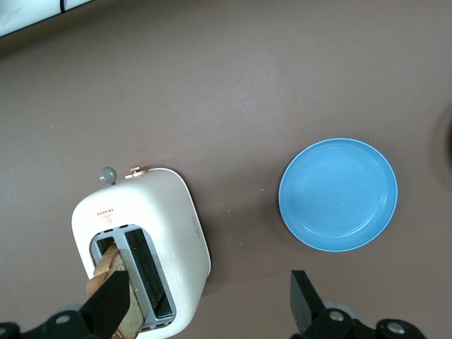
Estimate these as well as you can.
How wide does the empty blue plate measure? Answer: 200mm.
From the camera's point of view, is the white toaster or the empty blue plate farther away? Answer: The empty blue plate.
